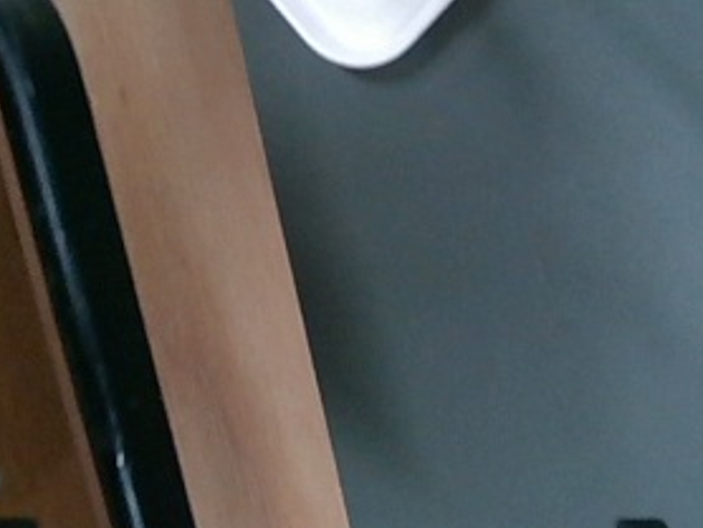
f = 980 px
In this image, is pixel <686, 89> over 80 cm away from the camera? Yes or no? No
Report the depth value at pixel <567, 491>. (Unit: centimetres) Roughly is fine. 42 cm
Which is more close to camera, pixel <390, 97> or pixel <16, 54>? Pixel <16, 54>
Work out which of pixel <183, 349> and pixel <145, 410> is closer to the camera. Pixel <145, 410>
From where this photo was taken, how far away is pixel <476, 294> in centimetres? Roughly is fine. 41 cm
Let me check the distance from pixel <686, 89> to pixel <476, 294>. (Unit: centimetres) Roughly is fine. 12 cm
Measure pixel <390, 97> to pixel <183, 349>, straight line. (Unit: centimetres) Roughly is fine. 22 cm
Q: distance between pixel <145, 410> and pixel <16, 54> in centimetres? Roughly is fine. 6 cm
